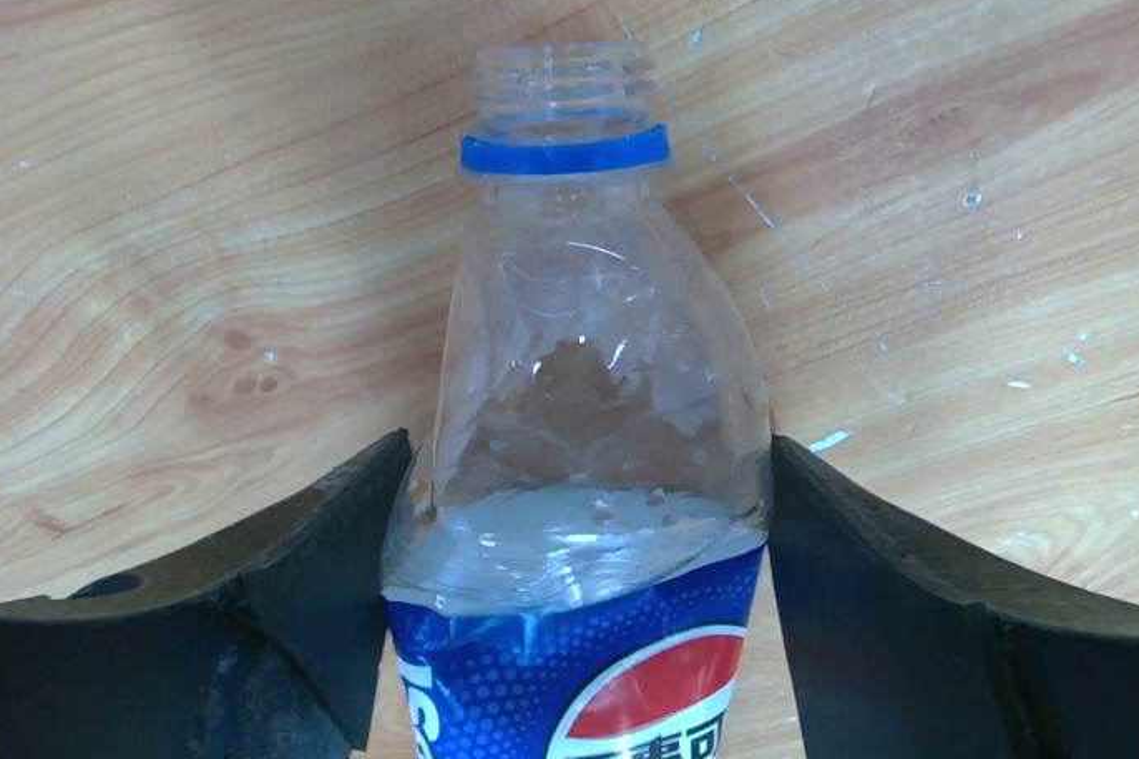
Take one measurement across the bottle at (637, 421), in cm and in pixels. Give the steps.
True span ≈ 6.2 cm
Opposite edges: (441, 384), (767, 446)
Span in pixels = √((767 - 441)² + (446 - 384)²) = 332 px
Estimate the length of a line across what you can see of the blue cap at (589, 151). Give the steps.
True span ≈ 3.5 cm
Opposite edges: (460, 158), (669, 147)
Span in pixels = √((669 - 460)² + (158 - 147)²) = 209 px
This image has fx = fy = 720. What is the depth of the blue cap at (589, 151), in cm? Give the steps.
Depth = focal length · true span / span in pixels = 720 · 3.5 / 209 = 12.1 cm
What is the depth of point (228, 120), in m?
0.130
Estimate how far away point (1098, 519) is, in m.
0.153
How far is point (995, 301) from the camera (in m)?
0.134
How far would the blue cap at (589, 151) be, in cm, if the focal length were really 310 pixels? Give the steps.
Depth = focal length · true span / span in pixels = 310 · 3.5 / 209 = 5.2 cm
